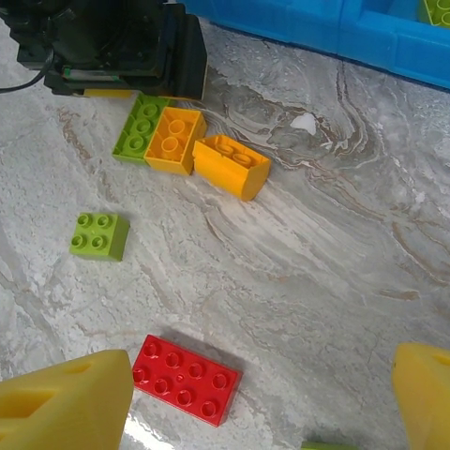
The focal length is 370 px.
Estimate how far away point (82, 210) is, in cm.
29.4
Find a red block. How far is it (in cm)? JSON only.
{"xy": [179, 377], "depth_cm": 22.0}
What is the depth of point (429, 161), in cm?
26.5
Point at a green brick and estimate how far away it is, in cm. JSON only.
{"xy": [100, 232], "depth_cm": 26.3}
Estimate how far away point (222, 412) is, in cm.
21.0
